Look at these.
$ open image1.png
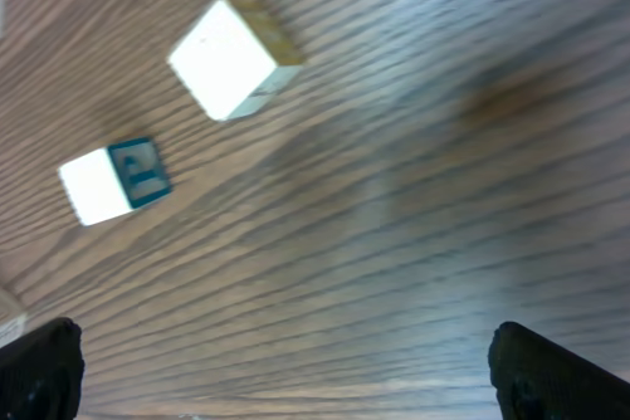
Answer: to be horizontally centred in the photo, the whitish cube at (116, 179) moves right.
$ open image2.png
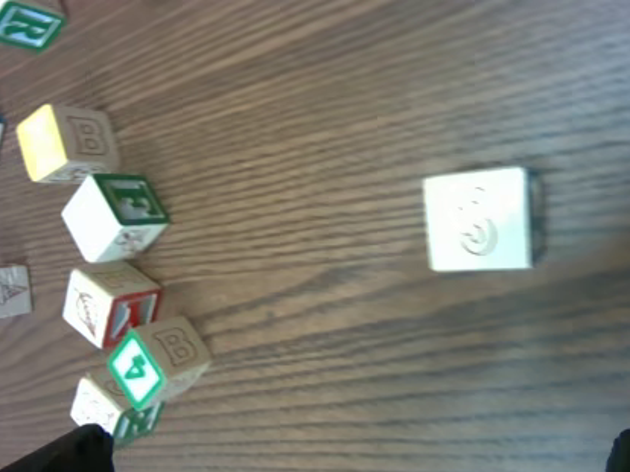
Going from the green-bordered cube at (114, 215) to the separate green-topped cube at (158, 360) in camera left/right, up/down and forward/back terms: 0.7 inches to the right, 2.5 inches down and 0.1 inches forward.
